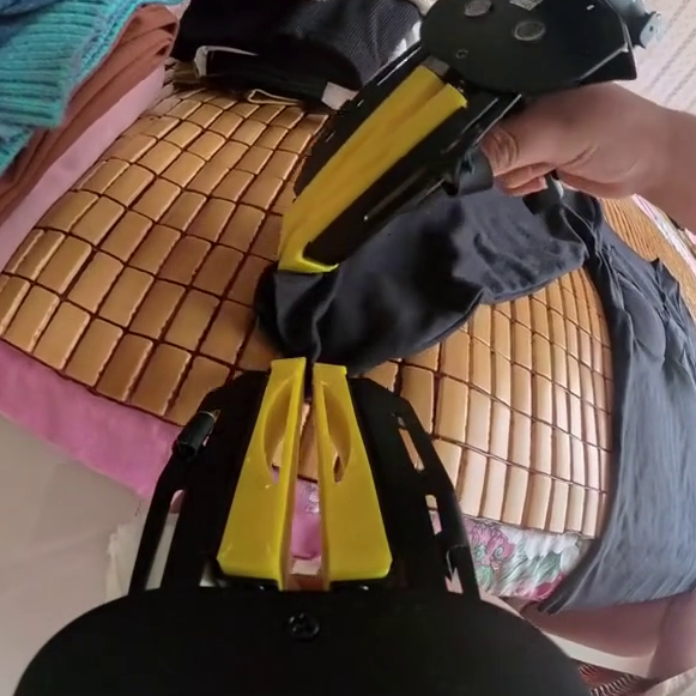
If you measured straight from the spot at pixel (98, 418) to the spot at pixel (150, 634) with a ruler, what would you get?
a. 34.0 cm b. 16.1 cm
b
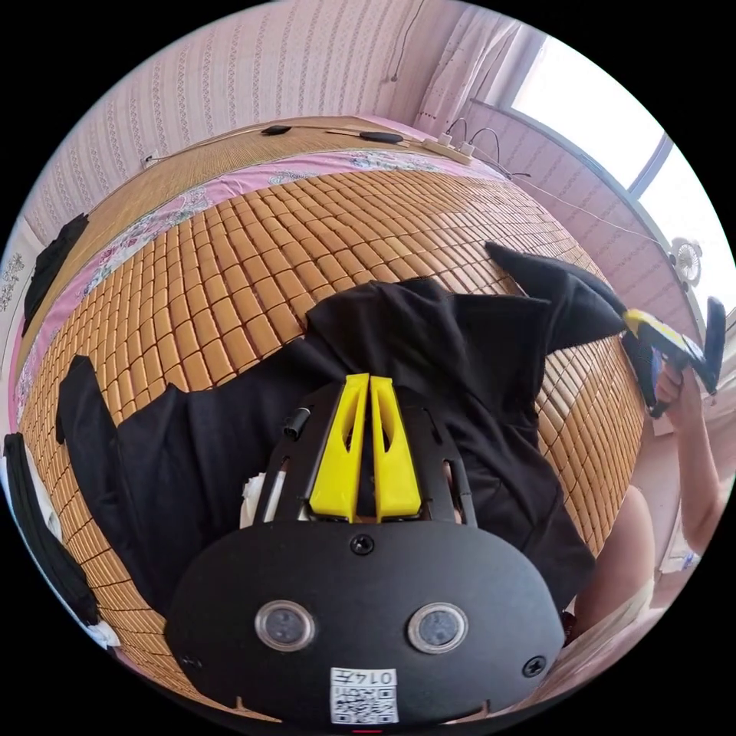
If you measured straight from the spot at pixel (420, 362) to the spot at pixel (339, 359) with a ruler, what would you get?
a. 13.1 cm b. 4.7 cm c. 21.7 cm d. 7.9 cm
d
